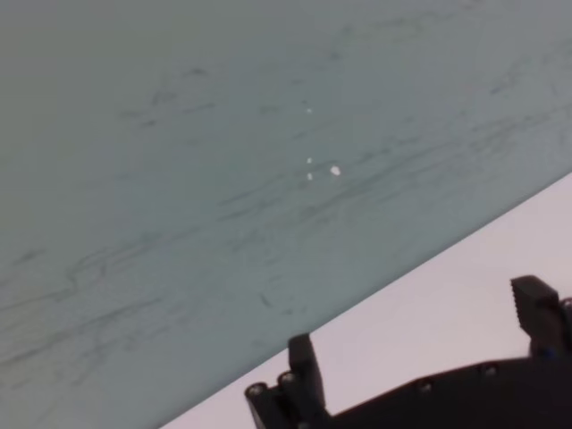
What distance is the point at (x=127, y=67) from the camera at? 15.2in
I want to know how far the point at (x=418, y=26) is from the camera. 19.8in
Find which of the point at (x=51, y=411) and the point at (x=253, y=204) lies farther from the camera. The point at (x=253, y=204)
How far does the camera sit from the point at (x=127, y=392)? 16.1in
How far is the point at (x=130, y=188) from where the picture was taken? 15.5in
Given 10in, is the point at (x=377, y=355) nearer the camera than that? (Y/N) N
